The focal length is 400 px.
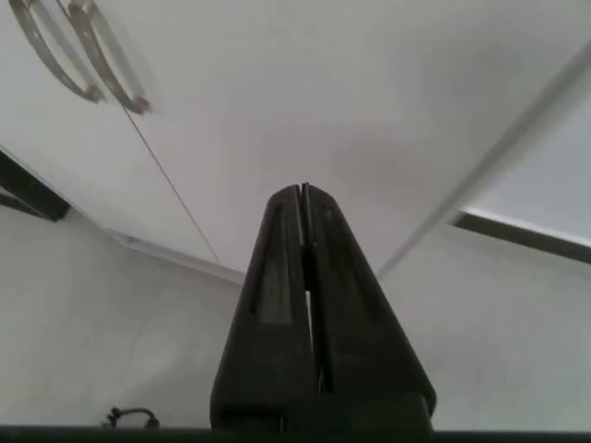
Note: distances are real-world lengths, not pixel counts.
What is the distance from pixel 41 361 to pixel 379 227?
0.91m

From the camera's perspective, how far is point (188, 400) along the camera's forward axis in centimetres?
90.4

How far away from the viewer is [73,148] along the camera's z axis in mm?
467

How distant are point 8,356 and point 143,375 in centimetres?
34.4

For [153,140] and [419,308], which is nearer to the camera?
[153,140]

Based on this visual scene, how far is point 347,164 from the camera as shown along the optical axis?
1.130ft

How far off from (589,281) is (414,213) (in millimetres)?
803

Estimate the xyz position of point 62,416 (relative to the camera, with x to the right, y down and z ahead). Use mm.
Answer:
(-537, 450, 890)

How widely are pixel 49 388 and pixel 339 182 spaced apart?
922mm

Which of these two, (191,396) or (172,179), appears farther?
(191,396)

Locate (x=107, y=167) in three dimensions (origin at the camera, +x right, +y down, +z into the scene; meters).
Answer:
(-0.240, -0.069, 0.499)

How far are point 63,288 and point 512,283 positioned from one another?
109.3 cm

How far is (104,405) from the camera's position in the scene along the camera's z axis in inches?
35.56

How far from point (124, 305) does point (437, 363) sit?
2.450ft

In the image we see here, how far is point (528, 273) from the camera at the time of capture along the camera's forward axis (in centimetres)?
97.0

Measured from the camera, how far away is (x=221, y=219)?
0.58m

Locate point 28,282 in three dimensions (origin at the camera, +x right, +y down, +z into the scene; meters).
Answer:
(-0.683, 0.156, 0.987)

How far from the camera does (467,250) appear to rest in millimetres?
994

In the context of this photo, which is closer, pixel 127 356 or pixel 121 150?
pixel 121 150

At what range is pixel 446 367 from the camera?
913 millimetres

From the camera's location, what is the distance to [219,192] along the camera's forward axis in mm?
485
